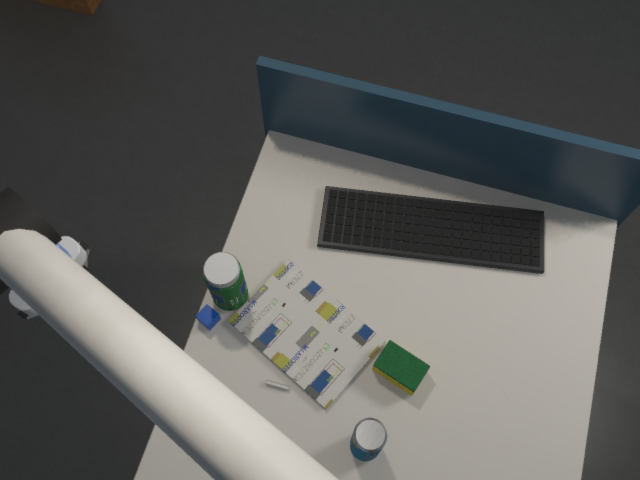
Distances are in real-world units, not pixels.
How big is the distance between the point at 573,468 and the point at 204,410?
34.15 inches

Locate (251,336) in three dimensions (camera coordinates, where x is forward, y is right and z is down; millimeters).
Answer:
(1253, -125, 176)

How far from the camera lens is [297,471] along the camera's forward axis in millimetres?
491

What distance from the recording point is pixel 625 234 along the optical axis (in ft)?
7.698

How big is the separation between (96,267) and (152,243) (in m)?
0.198

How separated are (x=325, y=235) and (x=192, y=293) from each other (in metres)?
1.042

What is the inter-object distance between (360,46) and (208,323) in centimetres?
172.2

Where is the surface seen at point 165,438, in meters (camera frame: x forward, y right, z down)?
(1.190, -0.267, 0.344)

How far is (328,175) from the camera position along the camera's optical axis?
1.398 metres

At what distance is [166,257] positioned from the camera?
2.309 metres

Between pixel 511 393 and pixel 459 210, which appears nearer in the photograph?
pixel 511 393

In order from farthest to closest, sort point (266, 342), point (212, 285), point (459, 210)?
point (459, 210)
point (266, 342)
point (212, 285)

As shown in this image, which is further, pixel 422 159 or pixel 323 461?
pixel 422 159

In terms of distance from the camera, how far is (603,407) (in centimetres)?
211.3

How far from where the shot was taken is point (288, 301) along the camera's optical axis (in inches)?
50.40

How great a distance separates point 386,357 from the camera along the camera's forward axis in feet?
3.963

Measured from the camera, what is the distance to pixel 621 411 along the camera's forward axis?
210.8 centimetres
